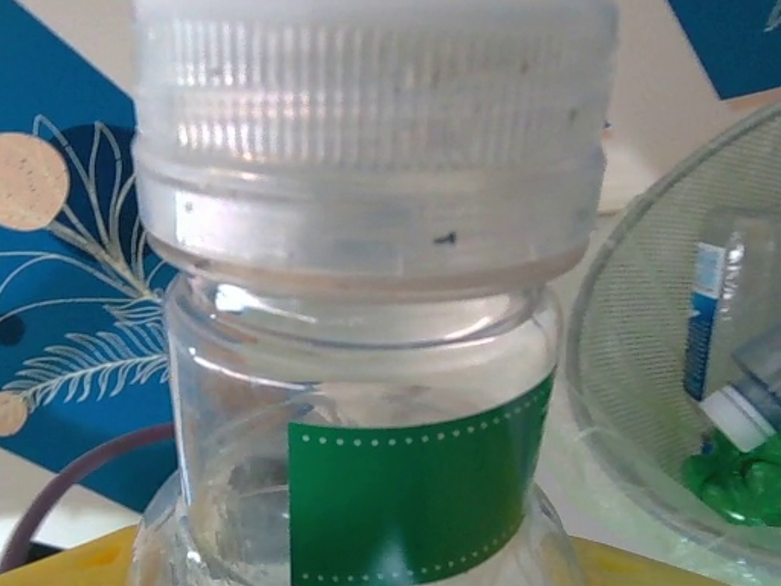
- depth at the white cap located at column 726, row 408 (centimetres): 29.7
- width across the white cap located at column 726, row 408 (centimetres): 1.9
